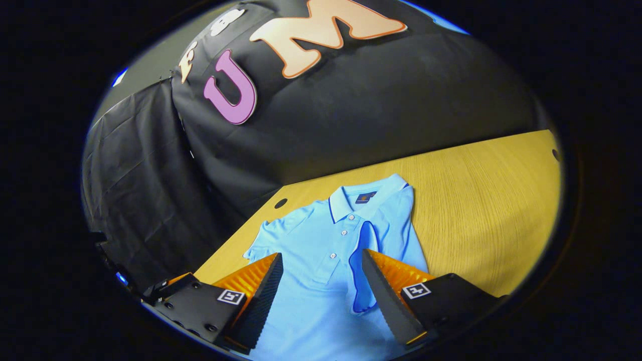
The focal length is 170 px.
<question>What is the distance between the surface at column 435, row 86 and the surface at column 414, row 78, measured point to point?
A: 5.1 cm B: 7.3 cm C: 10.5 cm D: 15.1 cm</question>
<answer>A: 5.1 cm</answer>
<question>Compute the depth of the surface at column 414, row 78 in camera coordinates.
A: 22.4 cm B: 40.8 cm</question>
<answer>A: 22.4 cm</answer>
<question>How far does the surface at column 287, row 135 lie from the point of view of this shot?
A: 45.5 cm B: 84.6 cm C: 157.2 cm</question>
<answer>A: 45.5 cm</answer>
